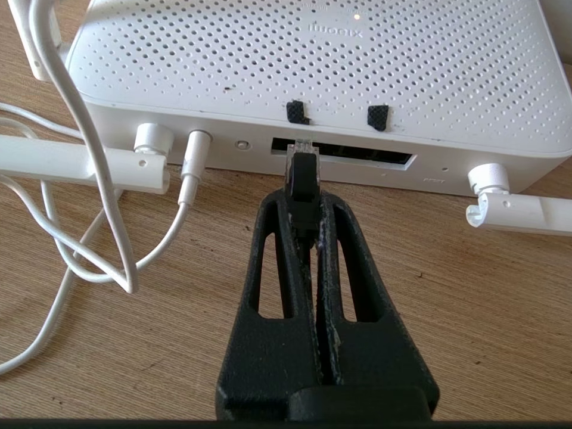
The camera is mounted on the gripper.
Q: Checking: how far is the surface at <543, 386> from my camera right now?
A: 13.8 centimetres from the camera.
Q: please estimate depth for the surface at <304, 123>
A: Somewhere near 13.0 centimetres.
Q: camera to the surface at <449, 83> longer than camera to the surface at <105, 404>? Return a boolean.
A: true
